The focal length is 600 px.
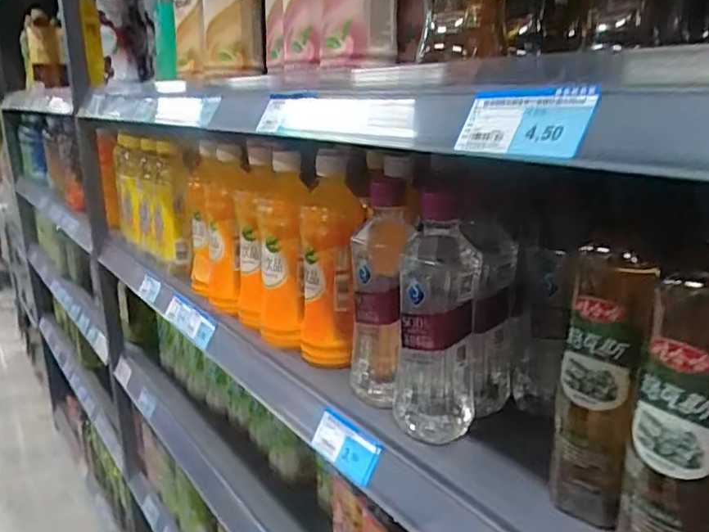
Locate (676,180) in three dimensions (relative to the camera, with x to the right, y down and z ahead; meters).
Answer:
(0.128, -0.034, 0.242)

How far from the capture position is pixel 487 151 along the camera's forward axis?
327 millimetres

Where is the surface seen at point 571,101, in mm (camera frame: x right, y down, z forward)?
(106, -80, 296)

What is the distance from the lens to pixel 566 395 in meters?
0.382

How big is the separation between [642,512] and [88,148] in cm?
120.2

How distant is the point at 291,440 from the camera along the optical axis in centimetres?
79.6

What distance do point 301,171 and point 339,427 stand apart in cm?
26.7

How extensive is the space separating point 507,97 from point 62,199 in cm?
157.0

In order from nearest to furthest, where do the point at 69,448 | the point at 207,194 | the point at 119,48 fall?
the point at 207,194
the point at 119,48
the point at 69,448

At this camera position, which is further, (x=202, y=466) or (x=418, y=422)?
(x=202, y=466)

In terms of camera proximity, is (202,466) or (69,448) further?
(69,448)

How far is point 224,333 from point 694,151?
594 mm

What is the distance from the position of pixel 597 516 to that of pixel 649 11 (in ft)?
1.093

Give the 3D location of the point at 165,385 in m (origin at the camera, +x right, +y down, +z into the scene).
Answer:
(-0.360, 0.227, 1.144)

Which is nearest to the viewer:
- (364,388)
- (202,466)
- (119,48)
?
(364,388)

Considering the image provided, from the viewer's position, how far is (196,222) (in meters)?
0.824

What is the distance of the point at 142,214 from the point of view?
1039mm

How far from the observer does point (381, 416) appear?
534mm

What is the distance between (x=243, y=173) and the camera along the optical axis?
0.732 meters

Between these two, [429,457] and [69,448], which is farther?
[69,448]

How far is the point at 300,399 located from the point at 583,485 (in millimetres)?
277

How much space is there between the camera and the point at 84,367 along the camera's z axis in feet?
6.226

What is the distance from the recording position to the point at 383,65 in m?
0.469
